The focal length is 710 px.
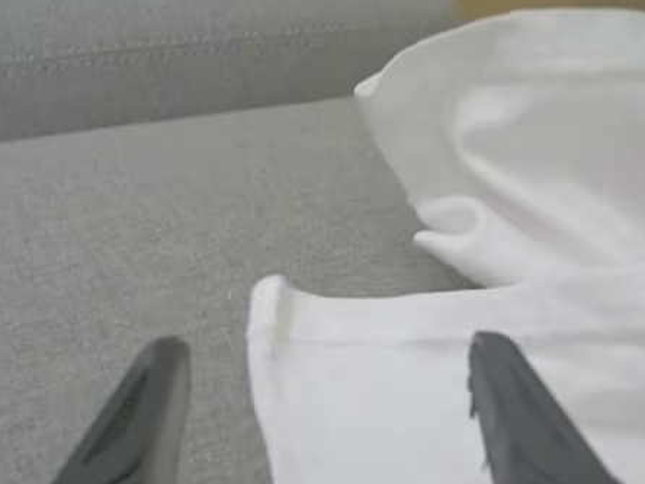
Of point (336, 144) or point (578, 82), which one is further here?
point (336, 144)

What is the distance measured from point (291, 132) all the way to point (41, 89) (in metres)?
0.181

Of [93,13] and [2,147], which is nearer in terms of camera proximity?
[2,147]

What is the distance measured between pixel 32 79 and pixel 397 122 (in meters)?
0.264

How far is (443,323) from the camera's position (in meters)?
0.183

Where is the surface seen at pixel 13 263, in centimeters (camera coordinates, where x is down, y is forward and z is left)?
(0.6, 20.3, 8.8)

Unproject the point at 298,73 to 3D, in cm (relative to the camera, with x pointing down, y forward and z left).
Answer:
(-10.7, 46.4, 1.5)

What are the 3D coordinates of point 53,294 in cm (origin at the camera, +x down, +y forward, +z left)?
(1.4, 19.3, 7.4)

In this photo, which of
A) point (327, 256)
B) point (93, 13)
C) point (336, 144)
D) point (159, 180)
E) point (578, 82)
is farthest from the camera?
point (93, 13)

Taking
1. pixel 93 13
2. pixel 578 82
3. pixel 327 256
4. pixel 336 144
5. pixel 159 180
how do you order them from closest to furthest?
1. pixel 578 82
2. pixel 327 256
3. pixel 159 180
4. pixel 336 144
5. pixel 93 13

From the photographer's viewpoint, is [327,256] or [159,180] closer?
[327,256]

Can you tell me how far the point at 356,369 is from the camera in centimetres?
17.5

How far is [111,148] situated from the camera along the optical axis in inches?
10.77

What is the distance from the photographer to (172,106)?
430 mm

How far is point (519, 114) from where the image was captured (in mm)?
196

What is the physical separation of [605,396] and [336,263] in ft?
0.286

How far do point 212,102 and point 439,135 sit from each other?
0.868 ft

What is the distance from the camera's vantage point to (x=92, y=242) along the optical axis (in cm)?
21.5

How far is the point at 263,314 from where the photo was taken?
189 millimetres

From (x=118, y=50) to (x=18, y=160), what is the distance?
0.170m

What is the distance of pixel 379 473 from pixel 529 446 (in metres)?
0.077

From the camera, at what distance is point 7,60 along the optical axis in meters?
0.387

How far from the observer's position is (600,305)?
17.2 centimetres
